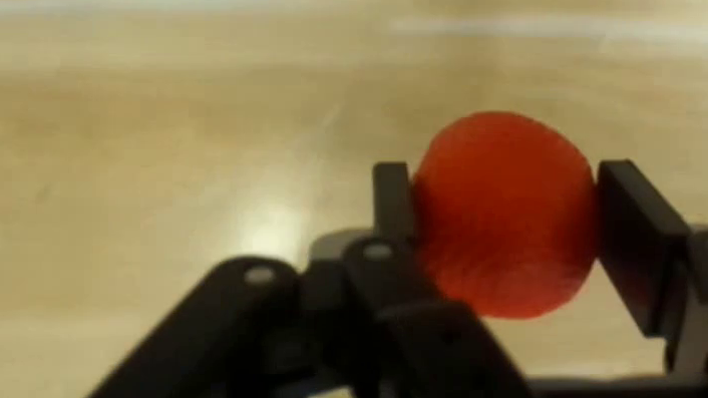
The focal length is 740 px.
Check whether the distance from the camera to the point at 294,349 is below 200 mm. True or false?
Answer: true
Estimate the camera's range to the point at 165,88.
Answer: about 209 mm
Which is the far one, the point at 223,35 or the point at 460,137?
Answer: the point at 223,35
Can you tell if the point at 8,60 is more than 400 mm away from the camera? True or false?
Answer: false
